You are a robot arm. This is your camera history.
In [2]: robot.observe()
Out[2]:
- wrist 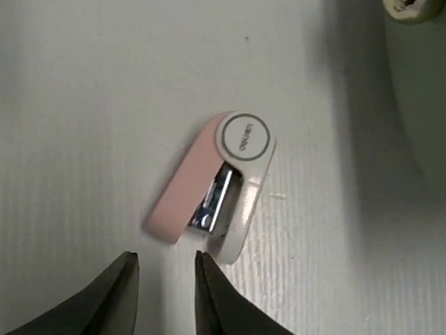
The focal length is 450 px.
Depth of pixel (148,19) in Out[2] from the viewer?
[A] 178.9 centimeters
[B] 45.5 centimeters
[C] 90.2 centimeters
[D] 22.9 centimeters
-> D
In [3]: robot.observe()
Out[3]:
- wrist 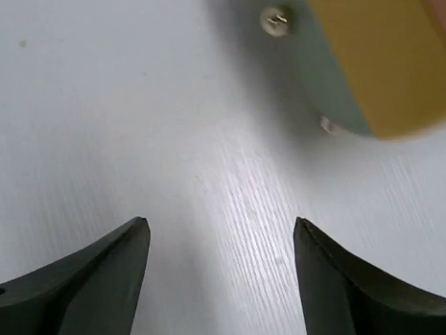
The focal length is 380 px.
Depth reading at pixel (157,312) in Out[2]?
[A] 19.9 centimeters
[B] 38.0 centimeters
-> A
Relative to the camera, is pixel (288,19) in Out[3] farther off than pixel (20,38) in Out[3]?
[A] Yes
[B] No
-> B
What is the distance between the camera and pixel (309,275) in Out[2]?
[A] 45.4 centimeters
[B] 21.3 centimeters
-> B
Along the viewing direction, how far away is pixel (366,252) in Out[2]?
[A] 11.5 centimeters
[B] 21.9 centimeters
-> B
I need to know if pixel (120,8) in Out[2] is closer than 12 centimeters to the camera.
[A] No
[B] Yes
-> A
